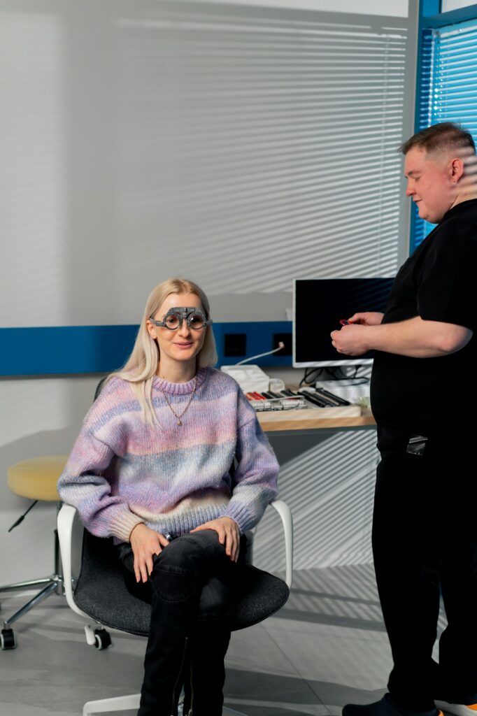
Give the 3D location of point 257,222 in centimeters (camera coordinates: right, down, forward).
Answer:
(8, -56, 353)

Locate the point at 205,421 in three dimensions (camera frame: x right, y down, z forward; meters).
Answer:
(-0.10, 0.18, 2.45)

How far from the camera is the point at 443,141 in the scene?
2.30 m

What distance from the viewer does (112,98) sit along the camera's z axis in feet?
10.7

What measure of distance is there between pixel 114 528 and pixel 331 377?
165 centimetres

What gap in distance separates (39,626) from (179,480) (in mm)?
1180

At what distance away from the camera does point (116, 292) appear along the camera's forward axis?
11.1 ft

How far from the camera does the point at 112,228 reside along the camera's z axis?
3.33 meters

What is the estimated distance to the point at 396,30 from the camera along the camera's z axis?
3.65m

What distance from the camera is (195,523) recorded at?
236 cm

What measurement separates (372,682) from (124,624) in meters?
1.07

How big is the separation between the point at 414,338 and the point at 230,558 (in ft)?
2.49

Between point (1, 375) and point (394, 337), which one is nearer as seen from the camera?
point (394, 337)

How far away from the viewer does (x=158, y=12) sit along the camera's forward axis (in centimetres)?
325

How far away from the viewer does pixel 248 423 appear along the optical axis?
2.50 meters

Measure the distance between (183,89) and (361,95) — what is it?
2.63ft

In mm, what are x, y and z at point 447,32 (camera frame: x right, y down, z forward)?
(885, -1380, 3598)

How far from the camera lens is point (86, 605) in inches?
87.4

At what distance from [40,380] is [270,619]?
130 cm

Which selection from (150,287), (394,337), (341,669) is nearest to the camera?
(394,337)

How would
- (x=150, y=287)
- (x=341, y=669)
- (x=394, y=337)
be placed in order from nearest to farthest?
(x=394, y=337) < (x=341, y=669) < (x=150, y=287)

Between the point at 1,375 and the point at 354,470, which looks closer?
the point at 1,375
